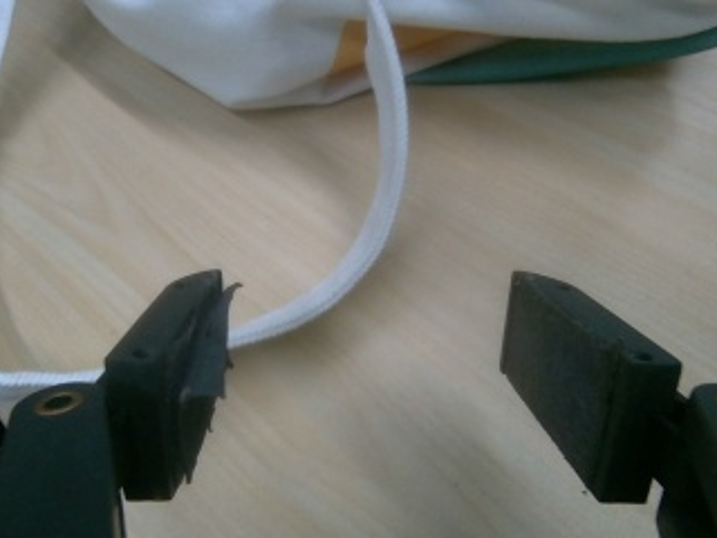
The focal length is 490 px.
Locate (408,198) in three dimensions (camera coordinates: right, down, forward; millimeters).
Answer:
(17, -25, 176)

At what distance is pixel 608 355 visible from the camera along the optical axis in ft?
0.24

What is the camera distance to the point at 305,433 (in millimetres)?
134

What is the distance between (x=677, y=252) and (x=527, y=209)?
46 mm

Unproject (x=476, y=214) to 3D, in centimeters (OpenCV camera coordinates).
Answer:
(4.0, -1.9, 17.0)

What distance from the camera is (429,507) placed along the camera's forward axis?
0.12 m

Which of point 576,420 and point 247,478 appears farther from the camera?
point 247,478

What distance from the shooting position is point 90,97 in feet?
0.70

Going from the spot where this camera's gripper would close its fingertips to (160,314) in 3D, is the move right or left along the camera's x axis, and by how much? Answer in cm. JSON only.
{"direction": "left", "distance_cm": 3.2}

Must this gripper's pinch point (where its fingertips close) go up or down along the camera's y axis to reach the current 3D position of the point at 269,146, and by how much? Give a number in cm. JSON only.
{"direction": "up", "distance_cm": 5.5}

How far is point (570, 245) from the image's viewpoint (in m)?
0.16

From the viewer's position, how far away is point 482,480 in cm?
12.7

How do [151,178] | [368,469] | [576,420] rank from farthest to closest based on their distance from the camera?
[151,178] > [368,469] > [576,420]

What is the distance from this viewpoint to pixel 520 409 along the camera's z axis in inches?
5.43

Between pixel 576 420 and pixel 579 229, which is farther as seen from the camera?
pixel 579 229

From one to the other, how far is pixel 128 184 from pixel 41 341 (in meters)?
0.07

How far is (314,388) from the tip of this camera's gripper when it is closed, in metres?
0.04

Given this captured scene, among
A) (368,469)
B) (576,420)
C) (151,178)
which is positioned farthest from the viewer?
(151,178)

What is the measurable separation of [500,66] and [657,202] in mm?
78

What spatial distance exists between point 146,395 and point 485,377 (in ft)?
0.33

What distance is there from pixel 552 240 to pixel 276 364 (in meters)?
0.10

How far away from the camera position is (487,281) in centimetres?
15.7

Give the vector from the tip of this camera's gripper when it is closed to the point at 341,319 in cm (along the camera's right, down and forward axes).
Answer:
(-0.5, 0.9, 4.1)

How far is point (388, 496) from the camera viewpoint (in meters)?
0.12

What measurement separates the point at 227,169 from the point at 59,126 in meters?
0.09

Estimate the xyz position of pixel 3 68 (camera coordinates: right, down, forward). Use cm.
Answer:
(-18.0, -10.2, 23.1)

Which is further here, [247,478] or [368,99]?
[368,99]
